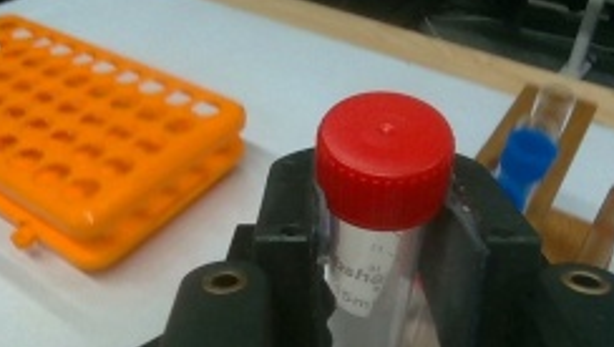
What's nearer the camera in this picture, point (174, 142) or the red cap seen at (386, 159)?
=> the red cap seen at (386, 159)
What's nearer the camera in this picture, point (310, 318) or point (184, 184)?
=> point (310, 318)
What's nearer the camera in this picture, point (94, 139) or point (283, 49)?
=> point (94, 139)
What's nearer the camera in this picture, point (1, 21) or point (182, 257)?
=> point (182, 257)
